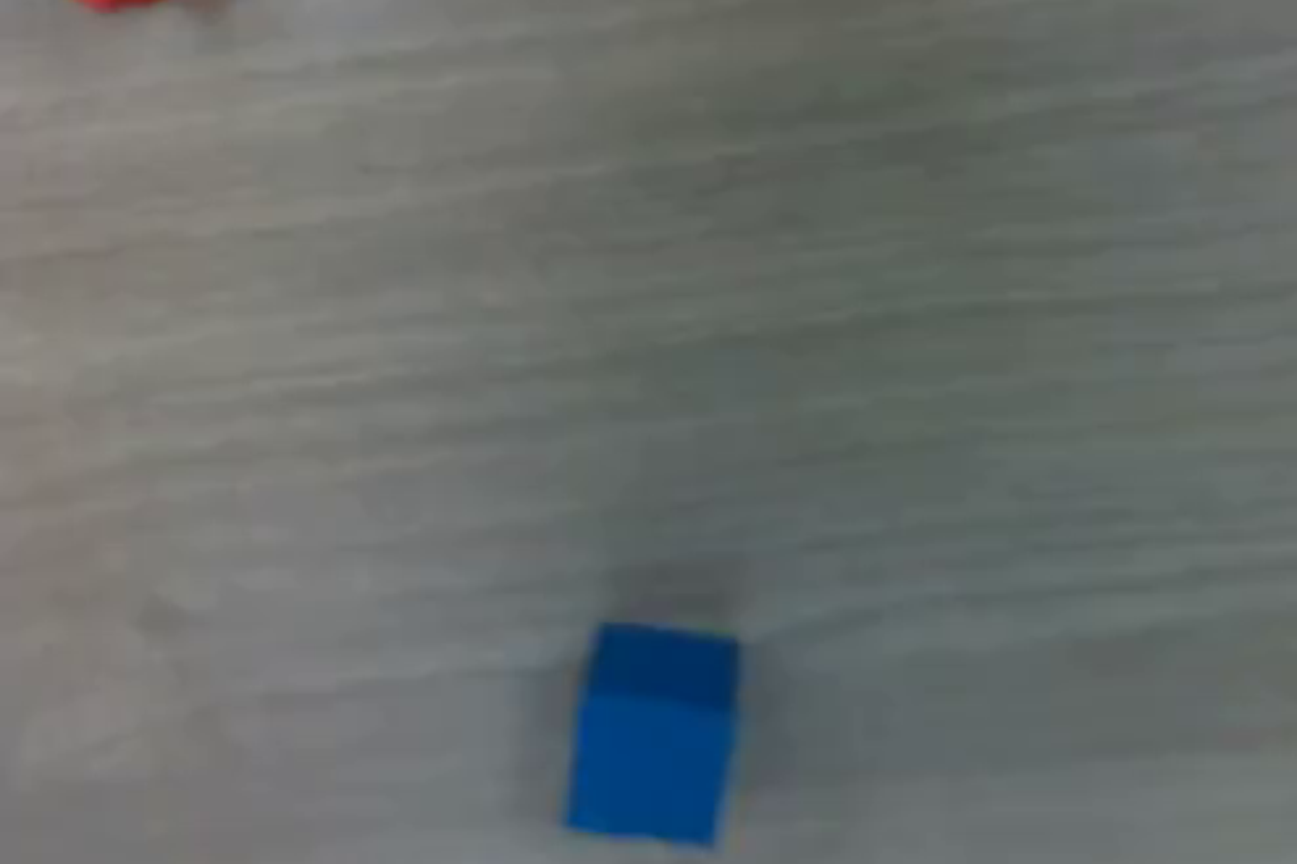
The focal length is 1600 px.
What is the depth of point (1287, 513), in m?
0.278
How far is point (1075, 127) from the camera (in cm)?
26.0
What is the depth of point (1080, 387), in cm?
27.2
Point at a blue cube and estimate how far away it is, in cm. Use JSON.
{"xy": [657, 710], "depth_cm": 25.6}
